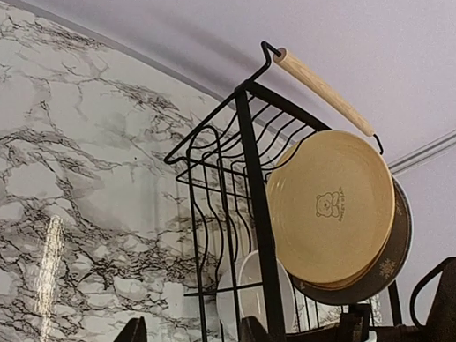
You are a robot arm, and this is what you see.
Is the horizontal gap from the dark plate at 388,266 to the right edge bigger than half the image width?
no

If the pale yellow plate at 331,198 were pushed a little toward the left edge of the frame, would it get farther from the centre?
no

